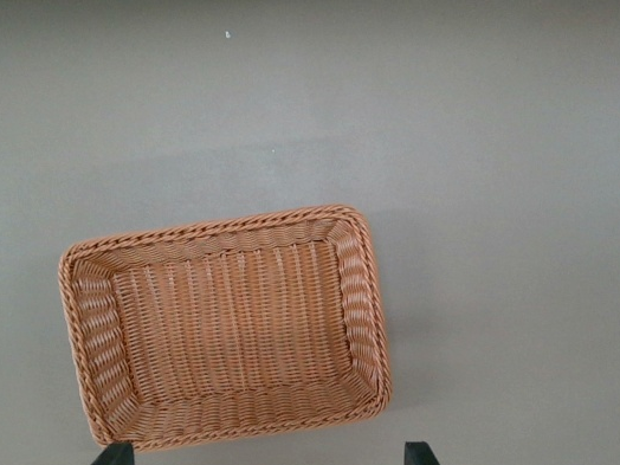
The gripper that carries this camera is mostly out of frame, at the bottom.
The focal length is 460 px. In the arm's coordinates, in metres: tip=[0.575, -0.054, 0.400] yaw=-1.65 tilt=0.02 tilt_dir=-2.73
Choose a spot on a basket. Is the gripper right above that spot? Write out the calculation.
Basket: pixel (95, 346)
Going straight down, the gripper lands at: (287, 295)
Gap right in the picture: about -0.217 m
Gap up in the picture: about -0.045 m
Picture right, in the arm's axes = (cos(yaw), sin(yaw)) = (cos(-1.65), sin(-1.65)) = (-0.079, -0.997)
Picture up, in the arm's axes = (-sin(yaw), cos(yaw)) = (0.997, -0.079)
Move = gap right * picture right + gap up * picture up = -0.217 * (-0.079, -0.997) + (-0.045) * (0.997, -0.079) = (-0.028, 0.220) m
Goal = tip + move = (0.575, -0.054) + (-0.028, 0.220) = (0.547, 0.166) m
Distance to move = sqrt((-0.028)^2 + 0.220^2) = 0.222 m
Lined up (within 0.02 m)? 0.222 >= 0.02, so no
